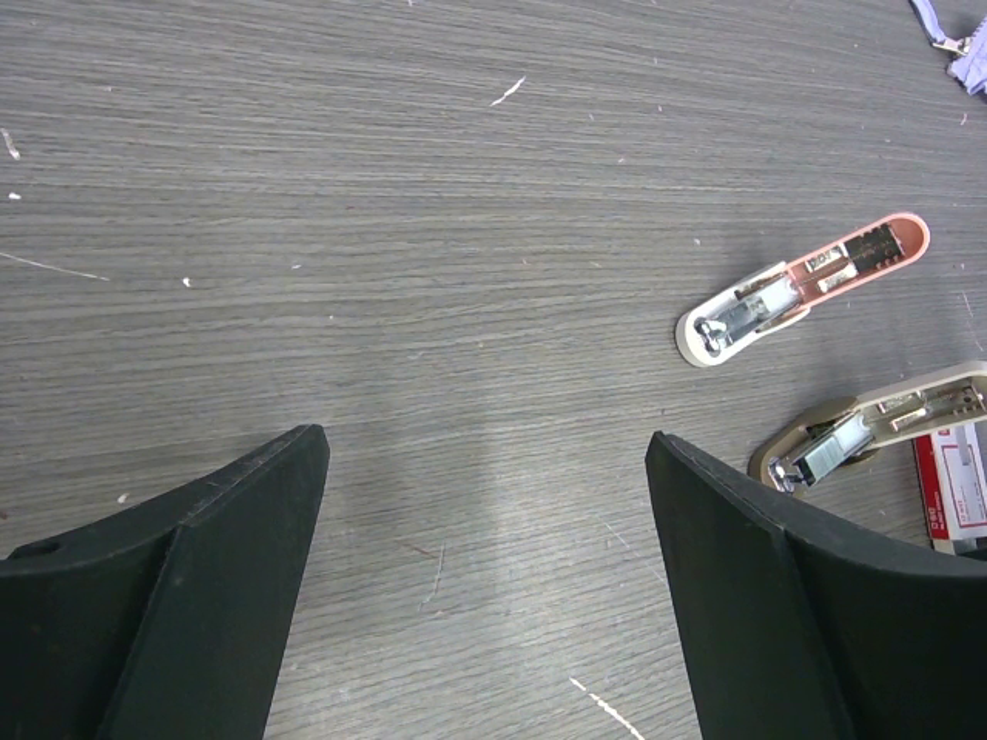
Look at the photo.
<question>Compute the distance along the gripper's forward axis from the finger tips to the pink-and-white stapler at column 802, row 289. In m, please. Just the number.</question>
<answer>0.128</answer>
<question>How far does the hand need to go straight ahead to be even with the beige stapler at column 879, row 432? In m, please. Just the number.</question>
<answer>0.075</answer>
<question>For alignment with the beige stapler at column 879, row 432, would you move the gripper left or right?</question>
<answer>right</answer>
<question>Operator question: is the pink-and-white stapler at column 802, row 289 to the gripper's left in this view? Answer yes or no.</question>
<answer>No</answer>
